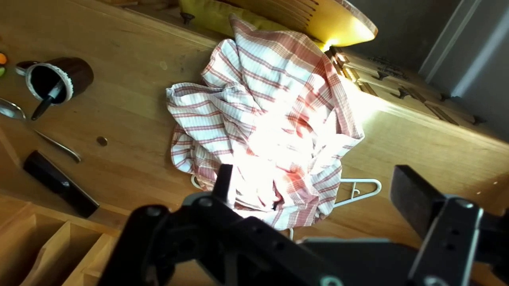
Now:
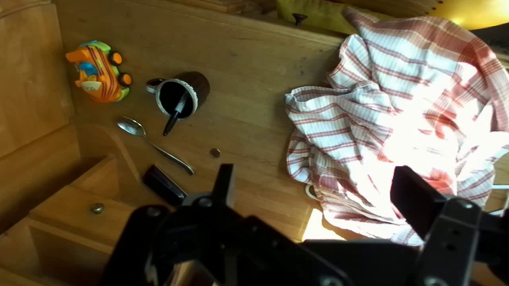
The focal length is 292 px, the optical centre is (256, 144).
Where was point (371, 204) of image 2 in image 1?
[240, 193]
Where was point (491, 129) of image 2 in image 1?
[336, 132]
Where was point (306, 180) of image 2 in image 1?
[189, 170]
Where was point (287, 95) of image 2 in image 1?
[167, 89]
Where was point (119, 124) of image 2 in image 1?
out of view
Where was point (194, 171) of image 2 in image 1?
[81, 159]
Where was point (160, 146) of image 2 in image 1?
[42, 132]
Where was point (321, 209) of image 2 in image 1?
hidden
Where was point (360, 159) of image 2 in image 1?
[232, 153]
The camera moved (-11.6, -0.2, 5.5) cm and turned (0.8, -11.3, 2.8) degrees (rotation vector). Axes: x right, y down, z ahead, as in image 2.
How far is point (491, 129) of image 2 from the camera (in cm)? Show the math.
In image 1: (336, 132)
Lens distortion: small
Corrected for the turn = (336, 132) rotated by (-0.8, 11.3, -2.8) degrees = (402, 130)
Parallax in x = 402 − 491 = -89 px
Pixels from centre = 402 − 256 = 146 px
Depth = (focal length × move right − pixels from centre × move ahead) ÷ parallax = (292 × (-11.6) − 146 × 5.5) ÷ (-89) = (-3387.2 − 803) ÷ (-89) = -4190.2 ÷ (-89) = 47.1 cm
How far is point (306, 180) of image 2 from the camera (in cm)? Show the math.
In image 1: (189, 170)
Lens distortion: small
Corrected for the turn = (189, 170) rotated by (-0.8, 11.3, -2.8) degrees = (249, 175)
Parallax in x = 249 − 306 = -57 px
Pixels from centre = 249 − 256 = -7 px
Depth = (focal length × move right − pixels from centre × move ahead) ÷ parallax = (292 × (-11.6) − (-7) × 5.5) ÷ (-57) = (-3387.2 − (-38.5)) ÷ (-57) = -3348.7 ÷ (-57) = 58.7 cm
